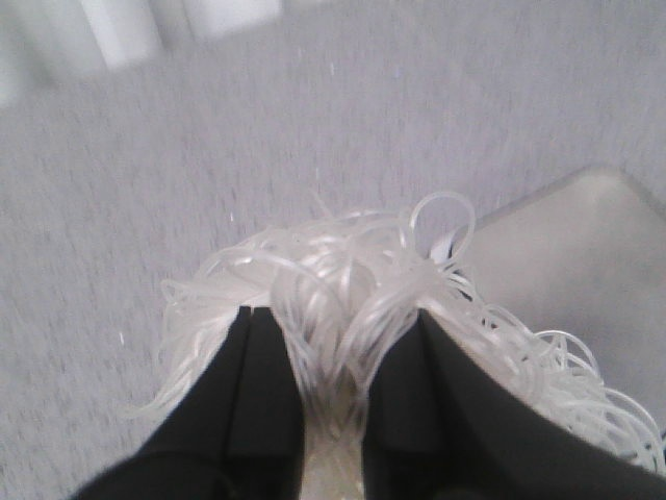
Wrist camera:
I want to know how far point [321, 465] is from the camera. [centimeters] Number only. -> 10.7
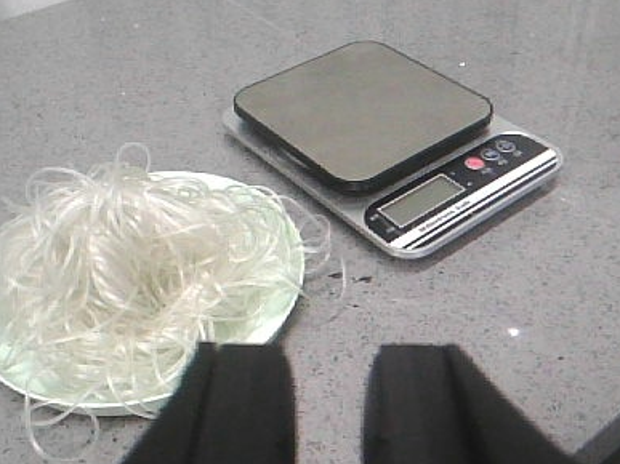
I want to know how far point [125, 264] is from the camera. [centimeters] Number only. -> 37.8
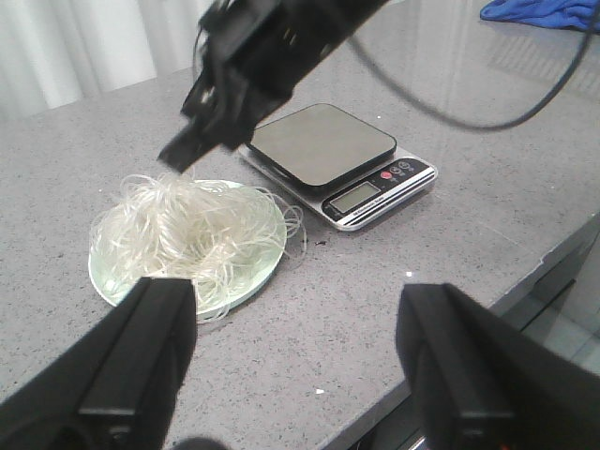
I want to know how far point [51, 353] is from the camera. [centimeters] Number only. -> 37.0
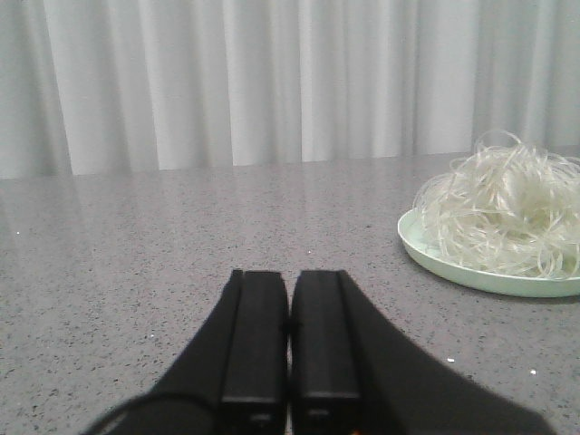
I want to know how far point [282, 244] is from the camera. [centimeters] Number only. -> 44.4
